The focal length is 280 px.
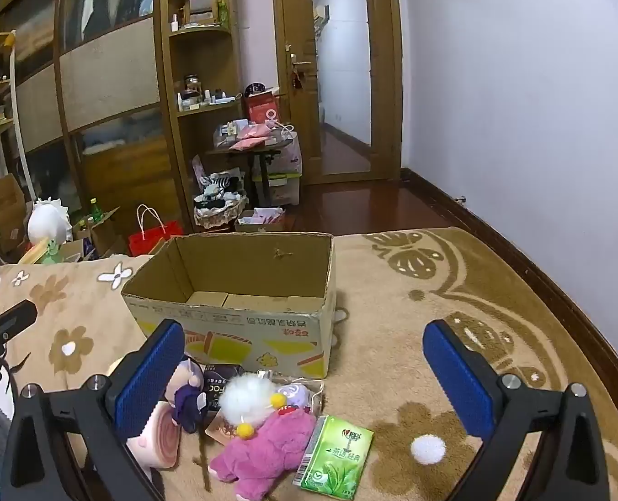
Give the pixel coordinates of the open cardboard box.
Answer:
(232,303)

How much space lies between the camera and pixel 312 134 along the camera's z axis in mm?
1919

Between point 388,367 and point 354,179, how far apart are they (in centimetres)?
201.6

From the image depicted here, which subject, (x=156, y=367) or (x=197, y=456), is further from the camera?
(x=197, y=456)

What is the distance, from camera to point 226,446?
0.21m

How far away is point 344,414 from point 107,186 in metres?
1.73

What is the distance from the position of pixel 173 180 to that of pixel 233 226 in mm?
448

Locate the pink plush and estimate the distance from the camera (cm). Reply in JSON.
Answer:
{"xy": [269, 449], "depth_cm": 20.4}

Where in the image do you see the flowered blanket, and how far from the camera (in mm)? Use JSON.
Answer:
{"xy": [397, 303], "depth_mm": 391}

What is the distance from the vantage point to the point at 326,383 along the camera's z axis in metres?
0.30

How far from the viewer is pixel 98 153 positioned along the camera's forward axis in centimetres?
123.0

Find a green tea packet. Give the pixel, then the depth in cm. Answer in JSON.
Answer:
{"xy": [338, 456], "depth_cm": 19.4}

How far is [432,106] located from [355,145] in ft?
2.28

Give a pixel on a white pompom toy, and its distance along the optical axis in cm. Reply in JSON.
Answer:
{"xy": [247, 394], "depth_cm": 23.7}

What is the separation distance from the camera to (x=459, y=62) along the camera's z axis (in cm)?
114.9

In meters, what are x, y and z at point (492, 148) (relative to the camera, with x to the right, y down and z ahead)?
(0.922, -0.502, 1.121)

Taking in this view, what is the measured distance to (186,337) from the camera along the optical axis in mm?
296

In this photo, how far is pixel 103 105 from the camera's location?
103.8 centimetres

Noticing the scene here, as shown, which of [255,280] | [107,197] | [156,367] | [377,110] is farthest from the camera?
[377,110]

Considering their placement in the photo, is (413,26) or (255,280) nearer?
(255,280)

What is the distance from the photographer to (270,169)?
62.01 inches

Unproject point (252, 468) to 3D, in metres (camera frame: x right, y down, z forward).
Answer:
(-0.048, 0.192, 0.188)
